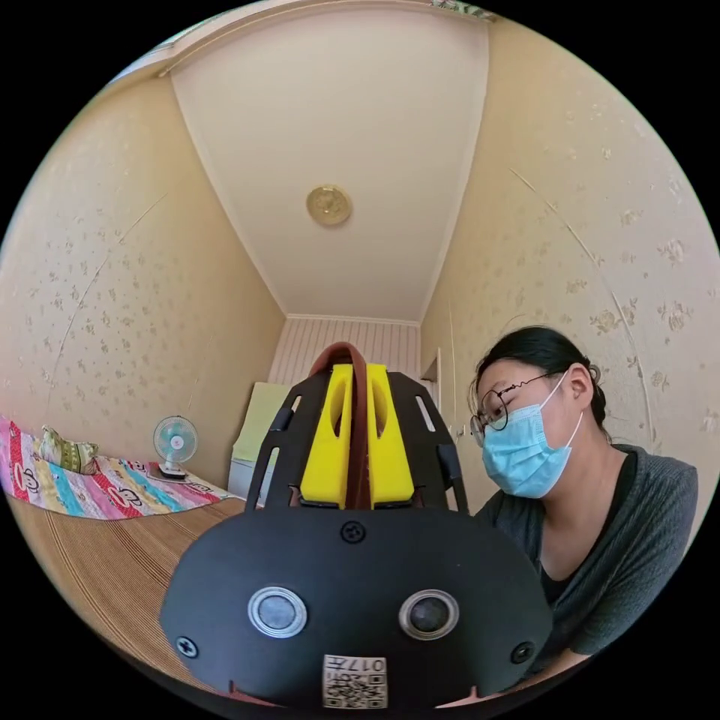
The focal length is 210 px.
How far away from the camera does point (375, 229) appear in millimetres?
1856

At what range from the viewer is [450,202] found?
1471 mm

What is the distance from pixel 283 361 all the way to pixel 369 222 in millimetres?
2179

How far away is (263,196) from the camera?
155.2 centimetres

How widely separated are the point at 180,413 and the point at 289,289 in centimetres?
205.3

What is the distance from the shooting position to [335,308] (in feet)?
9.857

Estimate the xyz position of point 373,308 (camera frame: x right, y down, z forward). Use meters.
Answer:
(0.138, -0.822, 2.918)

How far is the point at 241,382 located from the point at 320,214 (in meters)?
2.108

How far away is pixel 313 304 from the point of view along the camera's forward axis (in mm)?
2981

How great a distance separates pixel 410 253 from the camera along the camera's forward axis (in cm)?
206.1

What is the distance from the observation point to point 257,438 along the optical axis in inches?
85.88

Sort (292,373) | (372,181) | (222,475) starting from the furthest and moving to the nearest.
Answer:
(292,373), (222,475), (372,181)

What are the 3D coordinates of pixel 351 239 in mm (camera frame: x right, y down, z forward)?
(-126, -1341, 1997)

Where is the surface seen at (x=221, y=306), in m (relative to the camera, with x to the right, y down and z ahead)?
(-1.543, -0.659, 1.950)

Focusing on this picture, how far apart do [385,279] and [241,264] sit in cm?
176.7

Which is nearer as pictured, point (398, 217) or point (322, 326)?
point (398, 217)

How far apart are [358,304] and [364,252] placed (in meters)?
0.844

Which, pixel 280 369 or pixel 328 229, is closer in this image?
pixel 328 229

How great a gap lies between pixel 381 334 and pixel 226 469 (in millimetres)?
2717

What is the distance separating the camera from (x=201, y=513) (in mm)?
847

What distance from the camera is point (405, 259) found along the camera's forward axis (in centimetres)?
214.9

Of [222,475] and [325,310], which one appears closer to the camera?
[222,475]

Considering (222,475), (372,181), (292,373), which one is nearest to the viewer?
(372,181)
